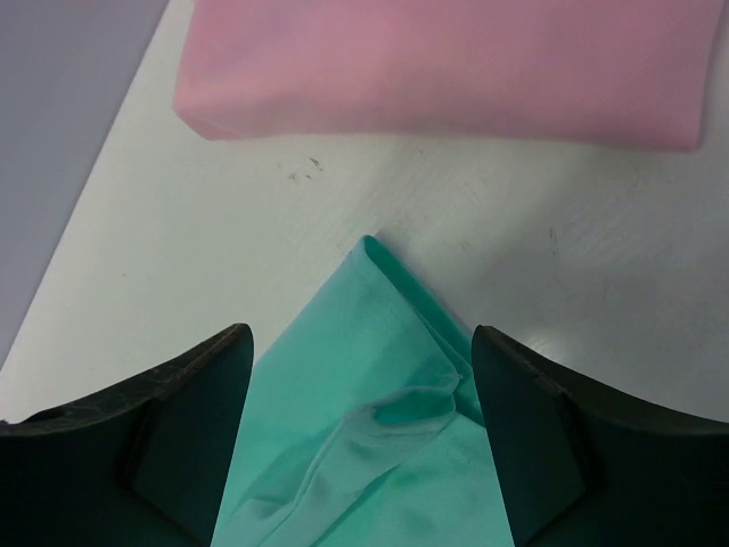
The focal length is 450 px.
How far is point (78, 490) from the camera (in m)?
0.061
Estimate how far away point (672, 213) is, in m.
0.149
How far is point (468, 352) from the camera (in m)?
0.188
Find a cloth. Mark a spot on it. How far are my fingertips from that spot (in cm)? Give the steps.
Where the fingertips would meet: at (353, 328), depth ≈ 14.9 cm
Cloth: at (598, 71), depth ≈ 13.6 cm
Ahead = object depth − fingertip depth = 13.6 − 14.9 = -1.3 cm
Right of the fingertips ≈ 7.6 cm
Down from the fingertips ≈ -8.0 cm
Distance = √(ahead² + right² + down²) = √((-1.3)² + 7.6² + (-8.0)²) = 11.1 cm
